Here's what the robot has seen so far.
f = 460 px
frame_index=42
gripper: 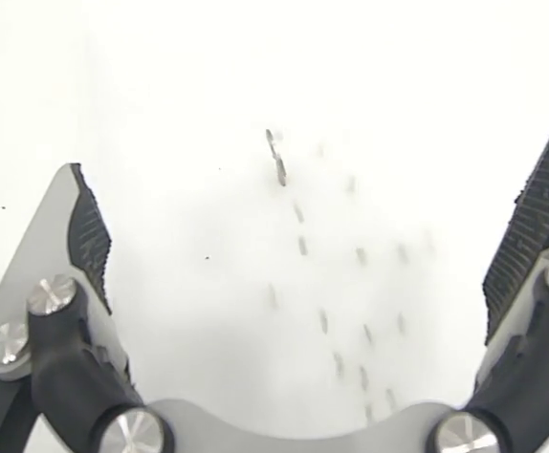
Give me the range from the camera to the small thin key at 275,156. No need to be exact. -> Looks like 20 centimeters.
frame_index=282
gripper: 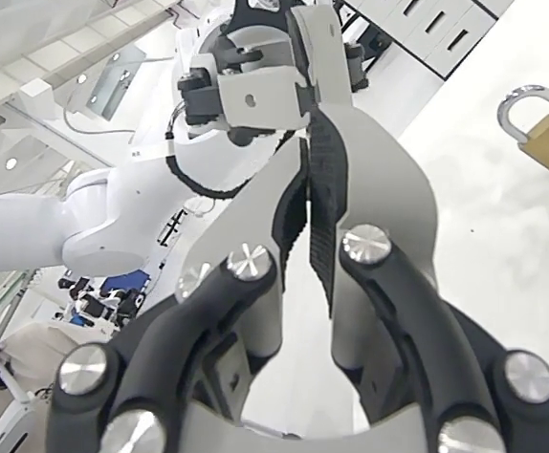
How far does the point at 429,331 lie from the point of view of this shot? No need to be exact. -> Approximately 7 centimeters.
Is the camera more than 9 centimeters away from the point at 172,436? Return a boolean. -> False
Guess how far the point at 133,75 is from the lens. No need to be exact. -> Roughly 548 centimeters.
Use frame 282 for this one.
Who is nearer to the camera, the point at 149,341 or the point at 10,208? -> Should be the point at 149,341.
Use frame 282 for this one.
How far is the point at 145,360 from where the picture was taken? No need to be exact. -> Estimated at 7 centimeters.
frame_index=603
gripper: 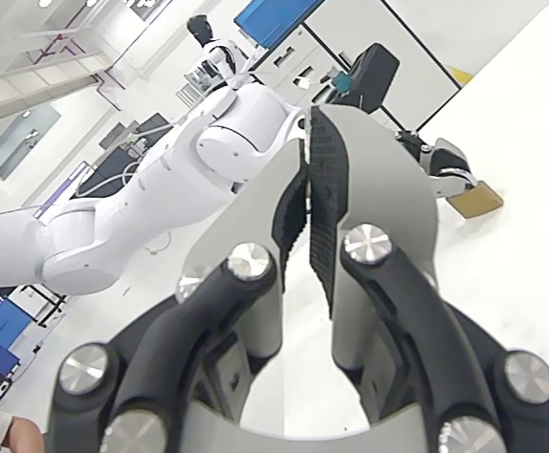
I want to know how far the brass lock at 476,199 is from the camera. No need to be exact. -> Its depth is about 43 centimeters.
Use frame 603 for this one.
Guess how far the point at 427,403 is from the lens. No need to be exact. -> Somewhere near 7 centimeters.
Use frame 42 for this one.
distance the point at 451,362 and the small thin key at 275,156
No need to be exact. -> Somewhere around 11 centimeters.
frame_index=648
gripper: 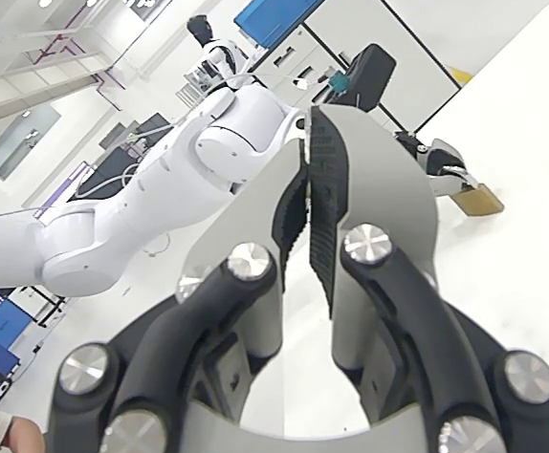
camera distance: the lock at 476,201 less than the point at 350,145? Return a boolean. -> False
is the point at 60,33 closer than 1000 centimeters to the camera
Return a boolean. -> True
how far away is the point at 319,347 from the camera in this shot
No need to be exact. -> Roughly 55 centimeters from the viewpoint.
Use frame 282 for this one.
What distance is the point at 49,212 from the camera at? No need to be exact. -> It's 49 centimeters away.
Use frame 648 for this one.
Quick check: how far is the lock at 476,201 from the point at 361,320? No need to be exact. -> ~39 centimeters
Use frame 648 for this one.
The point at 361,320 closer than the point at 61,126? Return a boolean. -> True
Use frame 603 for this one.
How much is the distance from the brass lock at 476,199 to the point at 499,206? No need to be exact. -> Around 2 centimeters, point to point.
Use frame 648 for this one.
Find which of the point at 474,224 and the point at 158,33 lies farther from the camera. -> The point at 158,33 is more distant.
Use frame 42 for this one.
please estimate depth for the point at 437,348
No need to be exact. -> It's roughly 19 centimeters from the lens.
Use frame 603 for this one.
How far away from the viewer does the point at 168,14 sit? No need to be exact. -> 516 centimeters from the camera.
